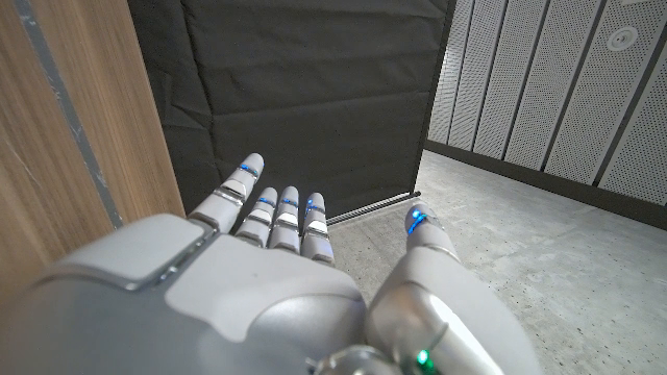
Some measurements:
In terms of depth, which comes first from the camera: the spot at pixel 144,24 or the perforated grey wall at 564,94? The spot at pixel 144,24 sits closer.
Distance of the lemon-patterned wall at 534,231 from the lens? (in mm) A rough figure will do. I can't find the lemon-patterned wall in this picture.
